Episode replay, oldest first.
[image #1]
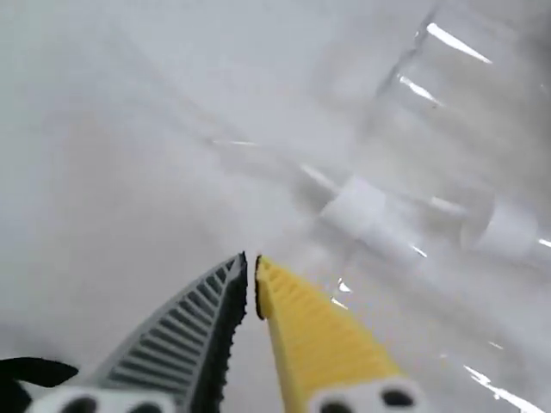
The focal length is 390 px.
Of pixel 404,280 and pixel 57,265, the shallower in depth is pixel 404,280.
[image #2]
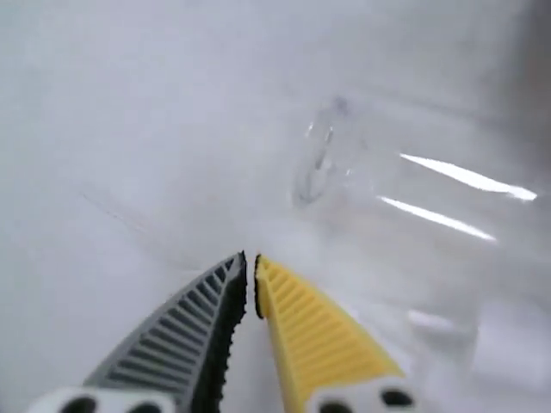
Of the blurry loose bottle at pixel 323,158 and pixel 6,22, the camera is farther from pixel 6,22.
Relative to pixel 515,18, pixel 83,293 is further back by 113 millimetres.
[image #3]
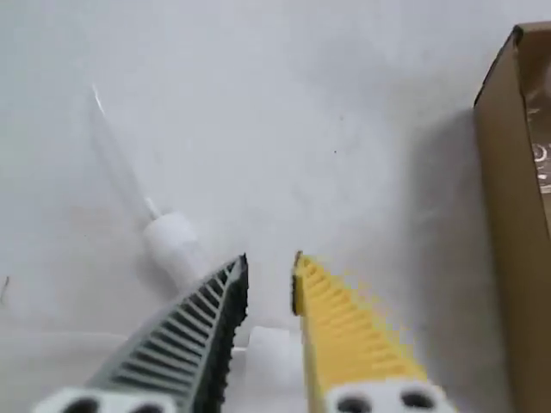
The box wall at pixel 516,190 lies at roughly 149 millimetres from the camera.
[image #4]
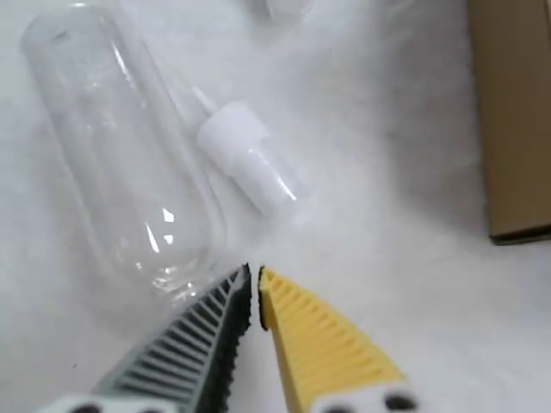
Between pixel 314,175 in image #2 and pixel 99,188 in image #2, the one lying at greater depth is pixel 99,188 in image #2.
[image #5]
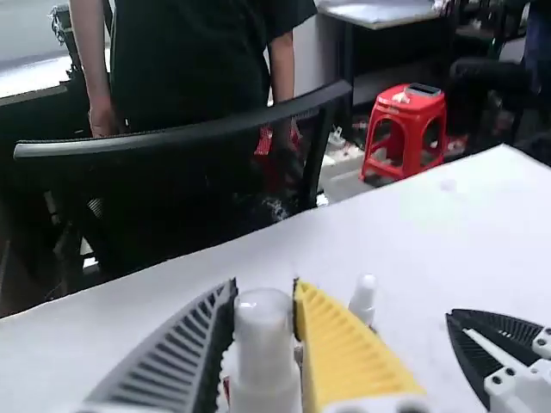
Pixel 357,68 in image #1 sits 157 millimetres from the camera.
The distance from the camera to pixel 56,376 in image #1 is 224 millimetres.
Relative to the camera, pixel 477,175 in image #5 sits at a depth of 630 millimetres.
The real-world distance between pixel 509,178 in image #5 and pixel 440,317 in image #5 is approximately 299 millimetres.
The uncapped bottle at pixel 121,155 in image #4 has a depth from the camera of 170 millimetres.
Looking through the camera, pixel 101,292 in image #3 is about 196 millimetres away.
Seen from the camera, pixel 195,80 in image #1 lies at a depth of 178 millimetres.
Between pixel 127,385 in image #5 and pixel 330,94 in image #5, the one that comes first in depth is pixel 127,385 in image #5.
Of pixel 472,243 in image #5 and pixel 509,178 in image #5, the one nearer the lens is pixel 472,243 in image #5.
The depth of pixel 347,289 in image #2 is 144 millimetres.
